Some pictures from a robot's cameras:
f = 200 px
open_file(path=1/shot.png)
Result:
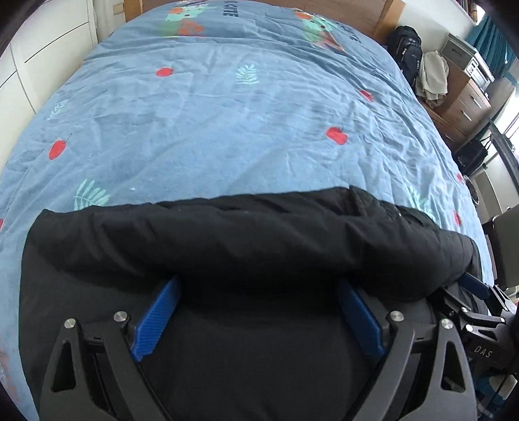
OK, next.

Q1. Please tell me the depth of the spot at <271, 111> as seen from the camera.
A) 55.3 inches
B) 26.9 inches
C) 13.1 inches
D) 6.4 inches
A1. C

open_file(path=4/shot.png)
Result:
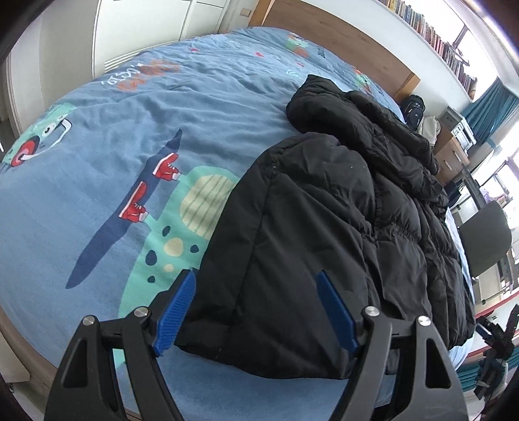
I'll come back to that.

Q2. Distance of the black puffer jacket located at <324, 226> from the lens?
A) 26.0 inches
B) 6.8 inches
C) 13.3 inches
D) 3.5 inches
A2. B

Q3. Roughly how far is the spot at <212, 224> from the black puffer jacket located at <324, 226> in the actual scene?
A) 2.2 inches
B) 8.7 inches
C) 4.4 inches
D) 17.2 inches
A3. C

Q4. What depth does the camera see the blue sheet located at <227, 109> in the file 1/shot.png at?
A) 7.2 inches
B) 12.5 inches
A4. B

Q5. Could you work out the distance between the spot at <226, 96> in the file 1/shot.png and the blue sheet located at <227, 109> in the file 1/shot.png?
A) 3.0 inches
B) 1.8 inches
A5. B

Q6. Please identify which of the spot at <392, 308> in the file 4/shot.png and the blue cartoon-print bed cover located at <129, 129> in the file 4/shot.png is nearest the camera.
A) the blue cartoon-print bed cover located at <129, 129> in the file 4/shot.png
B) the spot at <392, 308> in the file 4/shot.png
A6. B

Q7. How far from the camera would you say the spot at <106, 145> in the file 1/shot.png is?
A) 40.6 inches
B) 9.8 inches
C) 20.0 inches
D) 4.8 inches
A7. B

